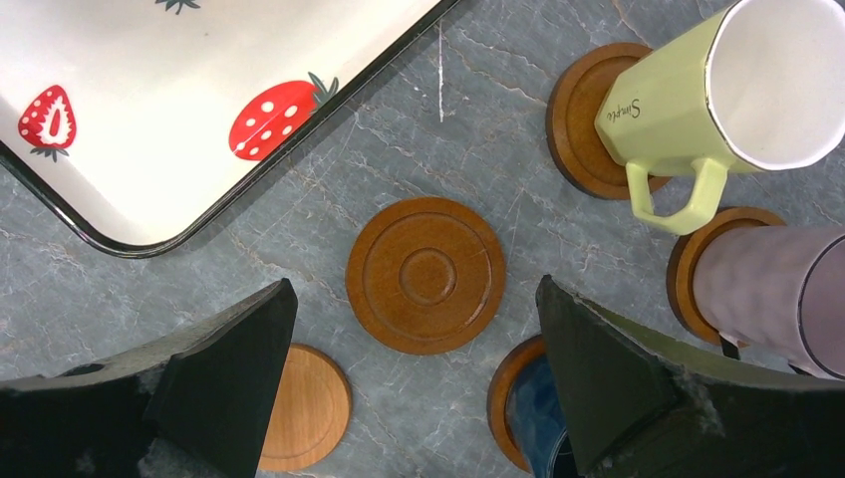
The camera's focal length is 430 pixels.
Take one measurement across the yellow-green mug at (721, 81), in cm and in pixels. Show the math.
Real size ≈ 7.6 cm
Endpoints: (692, 29), (771, 170)
Size in pixels = √((771 − 692)² + (170 − 29)²) = 162 px
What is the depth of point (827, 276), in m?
0.272
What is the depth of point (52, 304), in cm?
27.4
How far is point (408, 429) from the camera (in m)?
0.312
